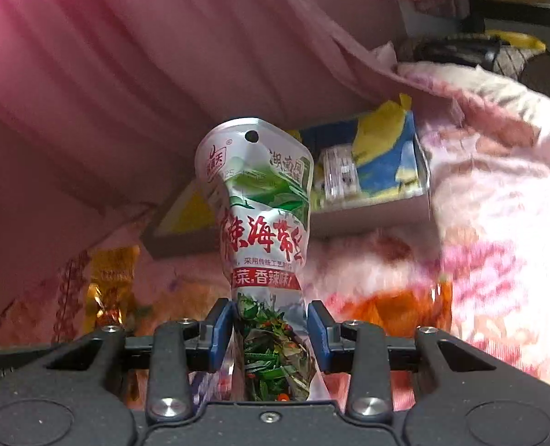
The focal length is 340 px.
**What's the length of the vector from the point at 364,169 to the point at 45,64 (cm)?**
53.2 centimeters.

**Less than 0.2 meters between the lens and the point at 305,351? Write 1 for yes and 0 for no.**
1

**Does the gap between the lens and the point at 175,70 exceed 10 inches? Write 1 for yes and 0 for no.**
1

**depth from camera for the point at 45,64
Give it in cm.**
42.8 centimeters.

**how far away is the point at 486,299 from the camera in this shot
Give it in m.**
0.241 meters.

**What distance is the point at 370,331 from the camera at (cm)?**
9.3 centimeters.

